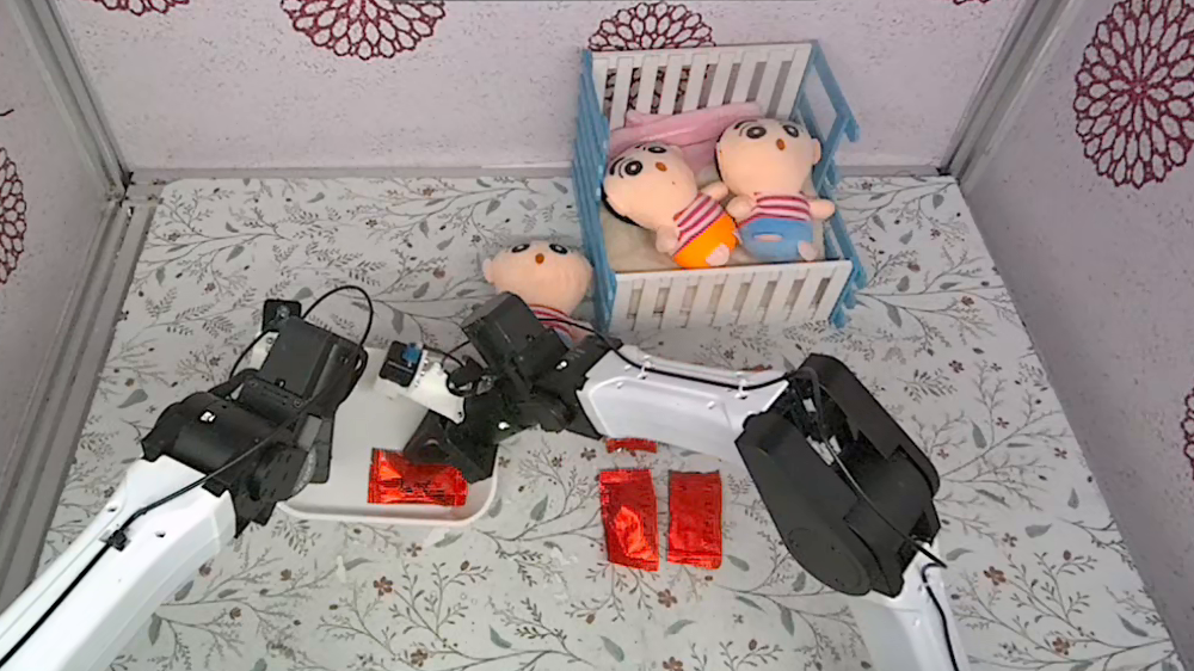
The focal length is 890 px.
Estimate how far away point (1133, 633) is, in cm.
85.0
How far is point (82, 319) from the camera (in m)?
1.12
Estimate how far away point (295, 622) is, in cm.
85.7
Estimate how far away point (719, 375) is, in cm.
63.4
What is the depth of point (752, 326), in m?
1.07
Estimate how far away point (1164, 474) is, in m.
0.91
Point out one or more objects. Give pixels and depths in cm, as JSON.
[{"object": "plush doll orange pants", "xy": [648, 185], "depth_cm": 104.1}, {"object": "pink pillow in crib", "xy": [693, 131], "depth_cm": 113.6}, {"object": "plush doll blue pants crib", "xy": [771, 161], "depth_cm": 102.7}]
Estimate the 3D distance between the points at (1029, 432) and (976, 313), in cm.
16.4
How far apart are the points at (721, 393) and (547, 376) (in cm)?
17.8
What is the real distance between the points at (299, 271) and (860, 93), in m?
0.78
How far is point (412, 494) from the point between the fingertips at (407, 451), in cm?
4.4
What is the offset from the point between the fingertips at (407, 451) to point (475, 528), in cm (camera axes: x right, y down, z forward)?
7.1, 7.6, -1.2
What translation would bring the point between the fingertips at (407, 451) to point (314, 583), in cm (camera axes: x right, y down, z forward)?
-8.8, 12.1, -4.1
